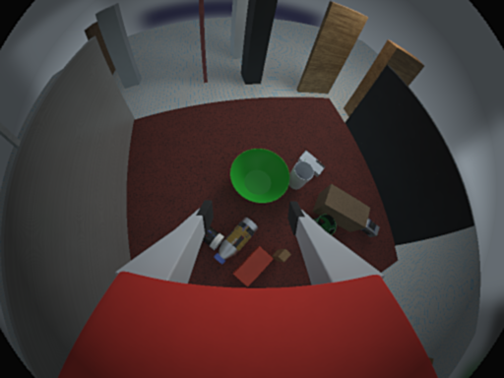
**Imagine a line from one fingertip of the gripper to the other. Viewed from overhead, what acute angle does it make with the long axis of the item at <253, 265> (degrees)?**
Roughly 48 deg

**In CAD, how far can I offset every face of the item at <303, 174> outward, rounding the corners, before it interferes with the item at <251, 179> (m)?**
Roughly 0.011m

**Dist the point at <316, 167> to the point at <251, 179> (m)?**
Roughly 0.225m

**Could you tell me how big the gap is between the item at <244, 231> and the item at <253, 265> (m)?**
Roughly 0.029m

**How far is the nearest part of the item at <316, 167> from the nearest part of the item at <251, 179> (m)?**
Roughly 0.091m

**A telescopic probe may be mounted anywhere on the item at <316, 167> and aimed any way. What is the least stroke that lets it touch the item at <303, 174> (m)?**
Roughly 0.041m

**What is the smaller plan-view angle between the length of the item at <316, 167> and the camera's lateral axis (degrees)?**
Roughly 41 deg

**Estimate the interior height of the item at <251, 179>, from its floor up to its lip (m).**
Roughly 0.059m

